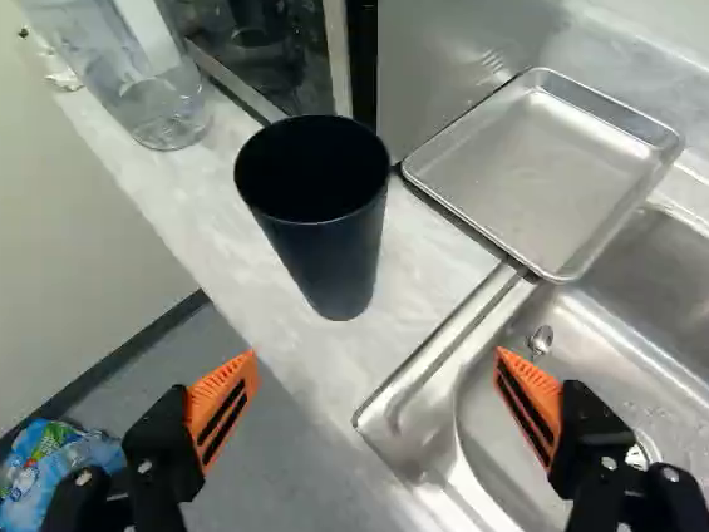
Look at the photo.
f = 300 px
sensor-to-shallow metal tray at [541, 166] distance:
396 mm
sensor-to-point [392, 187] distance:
390 mm
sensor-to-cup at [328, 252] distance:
183 mm
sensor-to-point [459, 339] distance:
288 mm
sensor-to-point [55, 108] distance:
683 mm
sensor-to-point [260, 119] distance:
469 mm
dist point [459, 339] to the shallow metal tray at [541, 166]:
275 mm
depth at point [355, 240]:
182 mm
